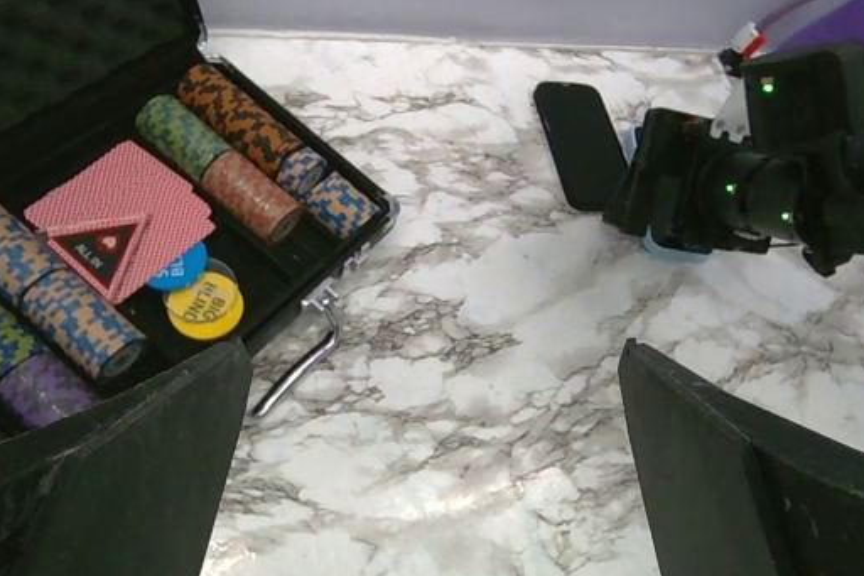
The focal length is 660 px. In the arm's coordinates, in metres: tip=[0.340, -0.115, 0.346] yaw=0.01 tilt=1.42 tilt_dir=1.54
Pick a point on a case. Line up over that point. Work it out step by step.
Case: at (59, 19)
Going straight down, the gripper lands at: (295, 560)
Error right in the image ≈ -0.208 m
Error up in the image ≈ 0.316 m
Image right, in the arm's axes = (cos(yaw), sin(yaw)) = (cos(0.01), sin(0.01)) = (1.000, 0.010)
Image up, in the arm's axes = (-sin(yaw), cos(yaw)) = (-0.010, 1.000)
Move = error right × image right + error up × image up = -0.208 × (1.000, 0.010) + 0.316 × (-0.010, 1.000) = (-0.211, 0.314) m
Goal = tip + move = (0.340, -0.115) + (-0.211, 0.314) = (0.129, 0.199) m
Length of the move = √((-0.211)² + 0.314²) = 0.378 m
Already lined up (within 0.02 m)? 0.378 ≥ 0.02, so no
